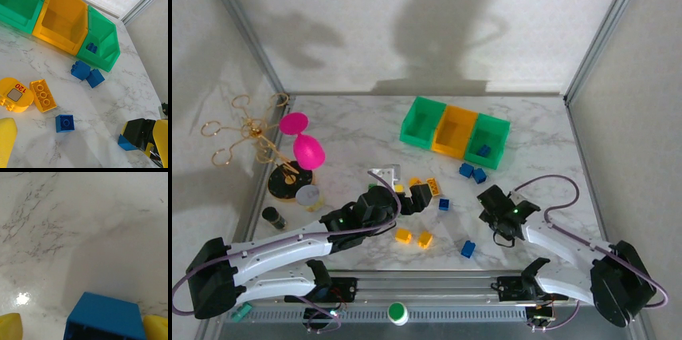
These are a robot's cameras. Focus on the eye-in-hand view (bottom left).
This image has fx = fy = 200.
the blue brick at pixel (104, 335) sideways distance from gripper: right 9 millimetres
